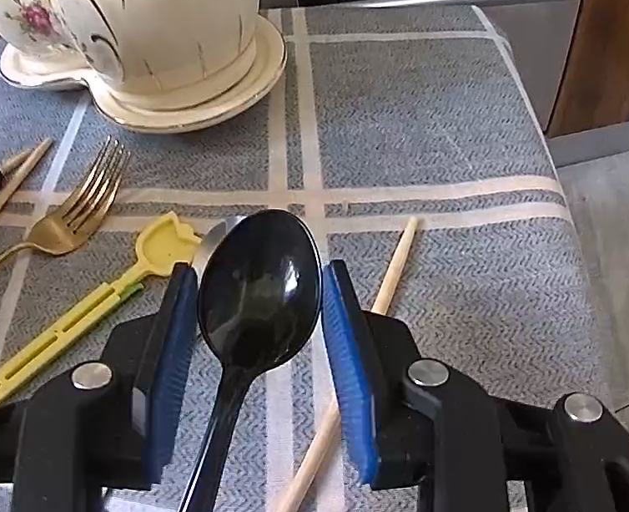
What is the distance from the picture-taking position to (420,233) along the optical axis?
0.654 ft

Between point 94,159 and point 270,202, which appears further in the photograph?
point 94,159

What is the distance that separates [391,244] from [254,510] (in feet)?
0.356

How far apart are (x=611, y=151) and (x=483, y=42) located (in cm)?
75.8

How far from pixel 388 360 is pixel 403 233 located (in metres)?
0.112

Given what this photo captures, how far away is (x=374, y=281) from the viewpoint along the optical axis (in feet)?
0.619

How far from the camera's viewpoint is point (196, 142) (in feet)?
0.768

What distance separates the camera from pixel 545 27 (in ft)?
1.939

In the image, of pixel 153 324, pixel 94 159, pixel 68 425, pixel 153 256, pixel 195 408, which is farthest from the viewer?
pixel 94 159

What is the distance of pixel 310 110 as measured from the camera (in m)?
0.242

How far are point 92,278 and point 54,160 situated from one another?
0.266 ft

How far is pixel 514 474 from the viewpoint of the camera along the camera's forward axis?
7.5 centimetres

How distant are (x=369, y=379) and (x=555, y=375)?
0.356 ft

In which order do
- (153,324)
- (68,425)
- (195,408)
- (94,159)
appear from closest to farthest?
(68,425)
(153,324)
(195,408)
(94,159)

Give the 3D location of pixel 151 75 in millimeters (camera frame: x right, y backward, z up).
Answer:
(-67, -196, 74)

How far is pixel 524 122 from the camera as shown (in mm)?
230

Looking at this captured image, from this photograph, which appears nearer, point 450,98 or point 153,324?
point 153,324

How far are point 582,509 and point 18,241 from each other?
22.8cm

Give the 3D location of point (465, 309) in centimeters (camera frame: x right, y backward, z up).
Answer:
(5.4, -17.9, -2.0)

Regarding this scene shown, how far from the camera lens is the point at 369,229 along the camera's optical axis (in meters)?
0.201

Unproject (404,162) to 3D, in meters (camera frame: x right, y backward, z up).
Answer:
(0.040, -0.220, 0.040)

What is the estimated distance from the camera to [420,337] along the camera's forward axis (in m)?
0.174
